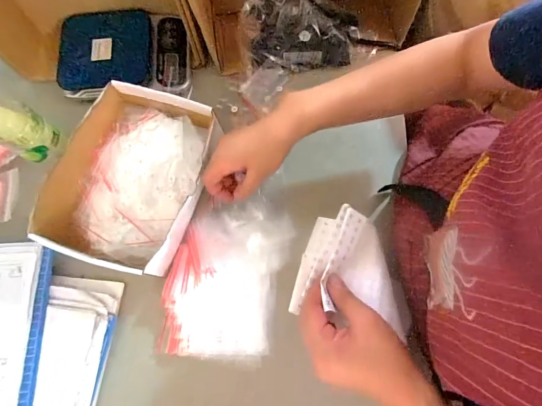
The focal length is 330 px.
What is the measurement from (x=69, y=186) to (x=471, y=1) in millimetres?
682

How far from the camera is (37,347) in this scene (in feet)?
1.425

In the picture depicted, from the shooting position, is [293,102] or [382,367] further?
[293,102]

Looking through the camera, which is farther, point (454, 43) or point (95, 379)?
point (95, 379)

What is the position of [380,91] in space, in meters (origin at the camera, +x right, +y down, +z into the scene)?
(0.128, -0.130, 0.367)

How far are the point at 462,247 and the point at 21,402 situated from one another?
20.15 inches

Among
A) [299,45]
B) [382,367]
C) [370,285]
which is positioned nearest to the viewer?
[382,367]

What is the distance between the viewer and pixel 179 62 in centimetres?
54.2

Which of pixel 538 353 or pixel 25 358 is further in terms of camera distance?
pixel 25 358

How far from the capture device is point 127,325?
17.43 inches

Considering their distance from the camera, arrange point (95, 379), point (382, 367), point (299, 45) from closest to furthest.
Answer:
1. point (382, 367)
2. point (95, 379)
3. point (299, 45)

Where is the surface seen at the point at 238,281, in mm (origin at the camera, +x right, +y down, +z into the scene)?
(-40, 104, 438)

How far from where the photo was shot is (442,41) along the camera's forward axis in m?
0.360

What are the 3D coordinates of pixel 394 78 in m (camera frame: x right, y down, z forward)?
(0.143, -0.143, 0.363)

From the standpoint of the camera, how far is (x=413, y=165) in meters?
0.455

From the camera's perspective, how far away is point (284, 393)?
1.676ft

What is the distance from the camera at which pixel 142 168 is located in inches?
18.95

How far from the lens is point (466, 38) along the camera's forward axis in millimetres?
348

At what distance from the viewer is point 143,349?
44.7cm

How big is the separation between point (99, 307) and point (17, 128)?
0.250m

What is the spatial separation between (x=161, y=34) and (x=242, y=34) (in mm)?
158

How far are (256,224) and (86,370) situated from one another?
0.271 metres

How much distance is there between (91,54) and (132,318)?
0.408 meters
